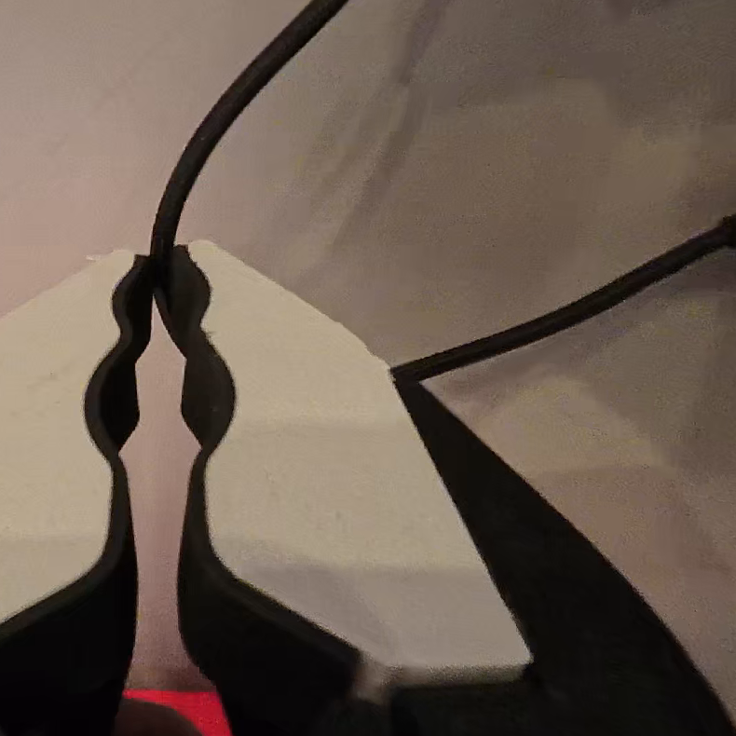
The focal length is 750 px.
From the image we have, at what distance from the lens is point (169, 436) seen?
0.733 ft

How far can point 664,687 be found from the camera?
0.07 m

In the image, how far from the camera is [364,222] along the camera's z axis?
0.630ft

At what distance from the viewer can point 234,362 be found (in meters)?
0.10

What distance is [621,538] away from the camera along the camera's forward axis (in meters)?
0.24

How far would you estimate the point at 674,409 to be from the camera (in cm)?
21.6

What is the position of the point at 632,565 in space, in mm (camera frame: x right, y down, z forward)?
(67, 53, 241)

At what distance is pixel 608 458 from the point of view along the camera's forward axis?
0.22m

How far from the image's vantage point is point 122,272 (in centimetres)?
10.9

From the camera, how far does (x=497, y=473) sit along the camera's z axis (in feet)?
0.29

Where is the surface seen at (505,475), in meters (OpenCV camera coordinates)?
(0.013, 0.011, 0.089)
